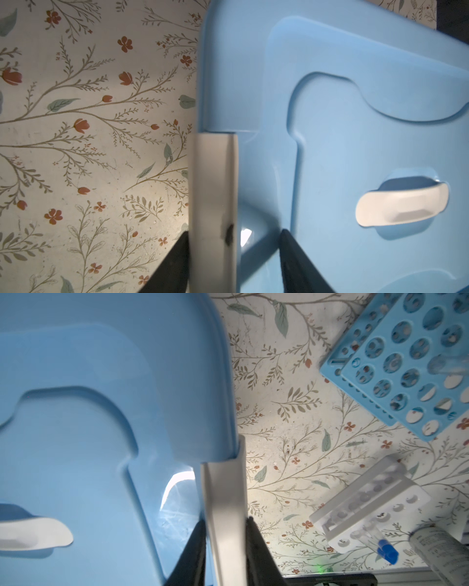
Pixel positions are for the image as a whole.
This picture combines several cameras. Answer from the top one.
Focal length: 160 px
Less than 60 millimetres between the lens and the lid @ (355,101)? no
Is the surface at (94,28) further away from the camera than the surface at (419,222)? yes
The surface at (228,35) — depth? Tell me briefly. Close to 71 millimetres.
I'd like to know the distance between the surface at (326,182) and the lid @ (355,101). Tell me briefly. Around 52 millimetres.
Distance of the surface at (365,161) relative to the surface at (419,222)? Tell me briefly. Straight line: 93 millimetres.
